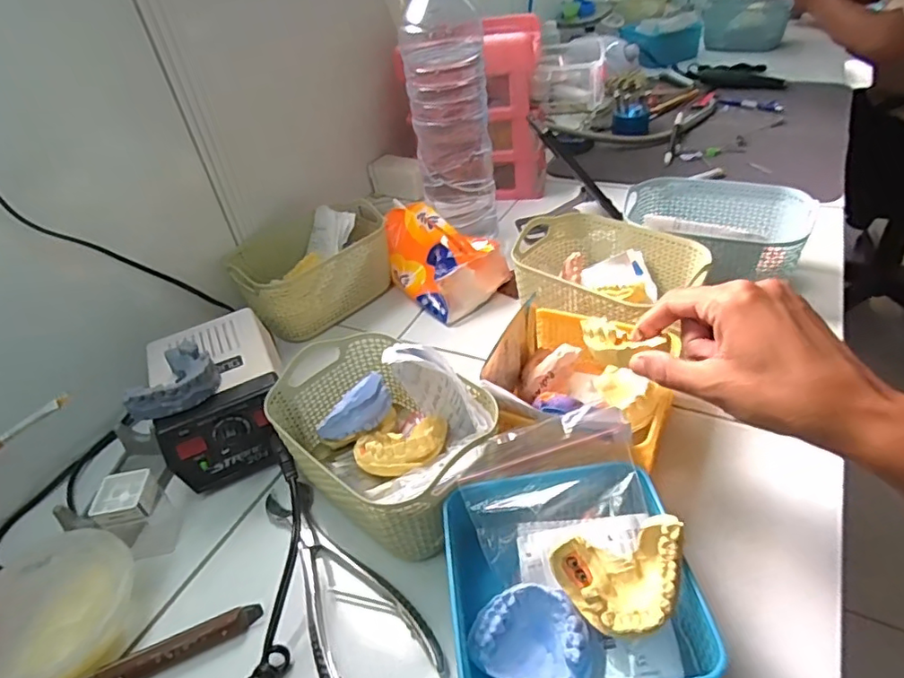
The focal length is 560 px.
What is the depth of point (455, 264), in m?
0.607
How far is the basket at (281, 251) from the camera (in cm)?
63.4
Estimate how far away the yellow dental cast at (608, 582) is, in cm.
30.7
